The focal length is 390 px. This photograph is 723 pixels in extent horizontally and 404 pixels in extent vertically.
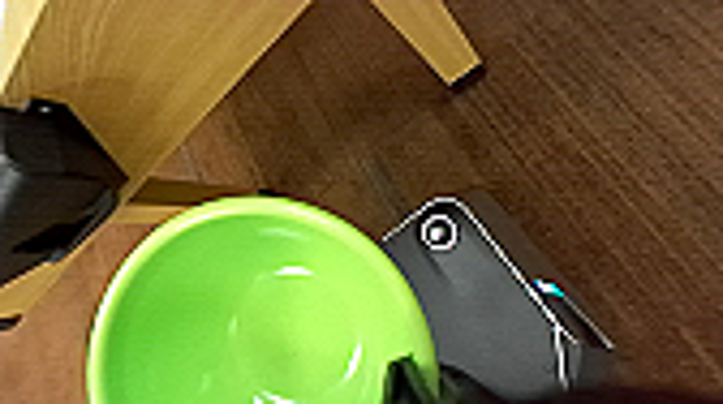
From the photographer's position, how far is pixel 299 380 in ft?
0.49

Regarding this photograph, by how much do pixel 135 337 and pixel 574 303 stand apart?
0.61 metres

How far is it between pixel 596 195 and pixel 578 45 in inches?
11.76

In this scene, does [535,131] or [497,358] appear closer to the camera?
[497,358]

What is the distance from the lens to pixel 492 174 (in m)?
0.84

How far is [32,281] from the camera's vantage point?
1.651ft

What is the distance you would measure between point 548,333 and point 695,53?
1.875 ft

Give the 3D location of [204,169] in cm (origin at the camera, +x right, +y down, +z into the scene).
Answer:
(-55.9, -11.5, 139.0)

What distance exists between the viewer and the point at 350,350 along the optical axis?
5.95 inches

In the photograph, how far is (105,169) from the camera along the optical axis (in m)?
0.33

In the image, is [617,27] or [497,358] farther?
[617,27]

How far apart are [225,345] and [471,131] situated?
805 millimetres

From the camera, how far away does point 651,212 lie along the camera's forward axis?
2.289 feet

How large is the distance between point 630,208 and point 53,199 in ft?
2.76

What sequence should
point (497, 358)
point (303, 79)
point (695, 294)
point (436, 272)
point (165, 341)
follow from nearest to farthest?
point (165, 341) < point (497, 358) < point (436, 272) < point (695, 294) < point (303, 79)

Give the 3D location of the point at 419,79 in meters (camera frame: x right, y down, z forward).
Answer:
(0.141, -0.295, 0.933)

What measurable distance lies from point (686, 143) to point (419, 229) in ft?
1.63

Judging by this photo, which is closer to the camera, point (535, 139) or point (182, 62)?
point (182, 62)

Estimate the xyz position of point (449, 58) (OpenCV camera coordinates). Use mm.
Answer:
(168, -273, 735)

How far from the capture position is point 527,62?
0.81 metres

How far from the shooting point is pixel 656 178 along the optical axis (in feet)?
2.28

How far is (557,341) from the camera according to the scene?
49.7 cm

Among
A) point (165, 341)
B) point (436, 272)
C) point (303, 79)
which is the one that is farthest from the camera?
point (303, 79)
